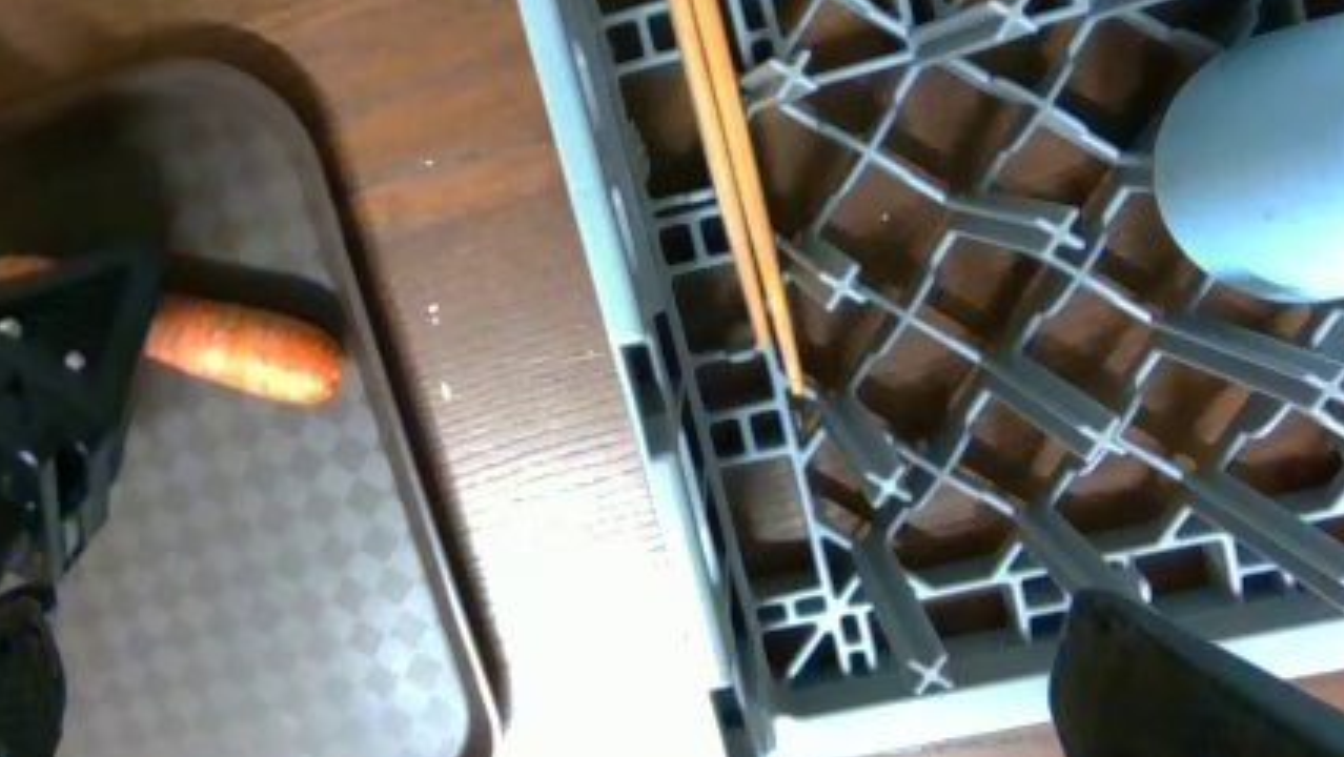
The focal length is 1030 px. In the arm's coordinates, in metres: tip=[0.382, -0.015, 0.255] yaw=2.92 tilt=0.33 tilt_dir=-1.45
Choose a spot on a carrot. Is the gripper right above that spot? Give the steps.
Carrot: at (250, 348)
Spot straight below the gripper: (608, 369)
Offset right in the image: about -0.125 m
Offset up in the image: about -0.011 m (measured parallel to the ground, though from here the point appears above the landing spot)
Image right, in the arm's axes = (cos(yaw), sin(yaw)) = (cos(2.92), sin(2.92)) = (-0.976, 0.220)
Image up, in the arm's axes = (-sin(yaw), cos(yaw)) = (-0.220, -0.976)
Move = offset right * image right + offset up * image up = -0.125 * (-0.976, 0.220) + (-0.011) * (-0.220, -0.976) = (0.124, -0.017) m
Target = tip + move = (0.382, -0.015) + (0.124, -0.017) = (0.506, -0.032) m
Length of the move = sqrt(0.124^2 + (-0.017)^2) = 0.125 m
Lined up (within 0.02 m)? 0.125 >= 0.02, so no
